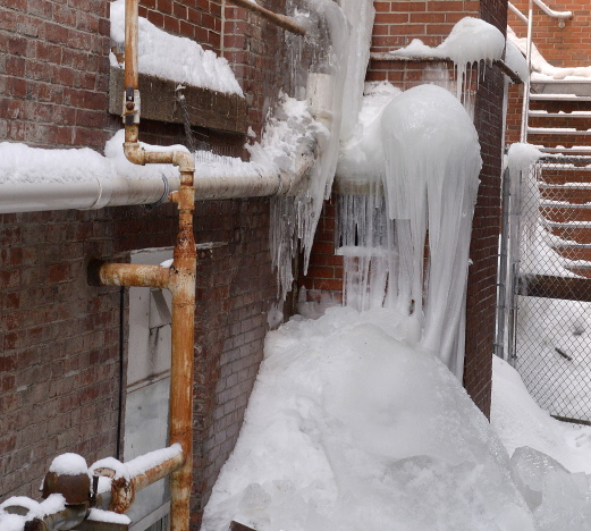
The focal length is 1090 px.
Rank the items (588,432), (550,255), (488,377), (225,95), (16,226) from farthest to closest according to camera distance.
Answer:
(550,255) → (588,432) → (488,377) → (225,95) → (16,226)

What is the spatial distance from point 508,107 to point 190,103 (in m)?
10.2

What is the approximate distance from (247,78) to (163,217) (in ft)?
4.04

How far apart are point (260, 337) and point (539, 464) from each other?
2.03 meters

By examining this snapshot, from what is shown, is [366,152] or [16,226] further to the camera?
[366,152]

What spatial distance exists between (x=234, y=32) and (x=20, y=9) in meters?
2.28

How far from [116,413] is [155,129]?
1.29m

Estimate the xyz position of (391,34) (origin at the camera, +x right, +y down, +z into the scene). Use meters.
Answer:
(0.67, -1.61, 7.61)

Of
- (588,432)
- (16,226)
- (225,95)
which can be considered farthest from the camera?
(588,432)

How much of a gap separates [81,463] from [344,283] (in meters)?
4.11

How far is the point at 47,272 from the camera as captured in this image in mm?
4127

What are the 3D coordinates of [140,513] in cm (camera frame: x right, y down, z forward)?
(-76, 121, 526)

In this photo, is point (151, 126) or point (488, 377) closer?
point (151, 126)

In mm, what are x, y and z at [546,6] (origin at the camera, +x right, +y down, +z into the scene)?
(3608, -3726, 15674)

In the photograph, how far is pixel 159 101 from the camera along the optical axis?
15.8ft

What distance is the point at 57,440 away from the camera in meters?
4.29

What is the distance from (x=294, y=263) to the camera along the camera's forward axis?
734 centimetres

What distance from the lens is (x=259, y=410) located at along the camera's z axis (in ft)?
21.1

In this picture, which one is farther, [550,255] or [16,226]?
[550,255]

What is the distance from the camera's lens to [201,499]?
19.2 ft

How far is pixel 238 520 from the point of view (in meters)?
5.72

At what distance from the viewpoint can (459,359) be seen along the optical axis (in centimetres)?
751

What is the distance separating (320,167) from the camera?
679cm
